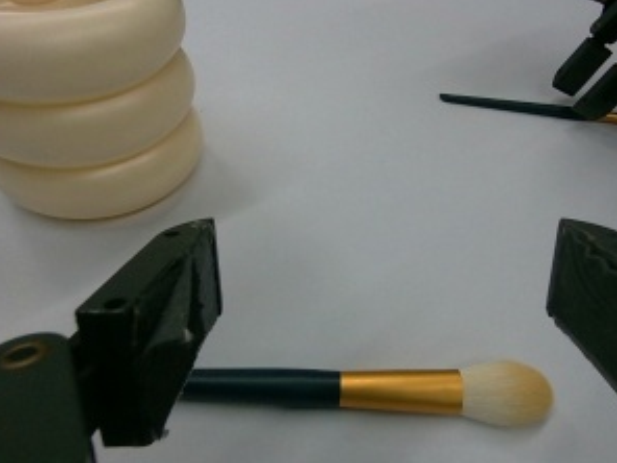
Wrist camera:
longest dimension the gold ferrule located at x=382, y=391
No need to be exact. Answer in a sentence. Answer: The object referred to as the gold ferrule located at x=382, y=391 is roughly 4 centimetres long.
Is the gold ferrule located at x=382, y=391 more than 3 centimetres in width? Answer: nope
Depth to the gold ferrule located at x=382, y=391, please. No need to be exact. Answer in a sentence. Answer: The camera is separated from the gold ferrule located at x=382, y=391 by 17 centimetres.
